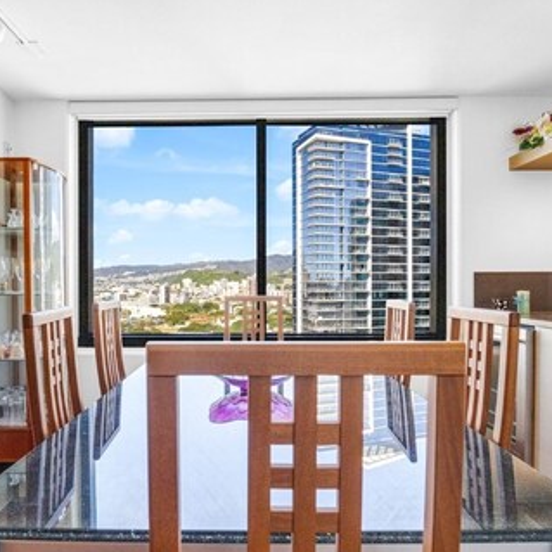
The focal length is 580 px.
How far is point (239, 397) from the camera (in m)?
1.67
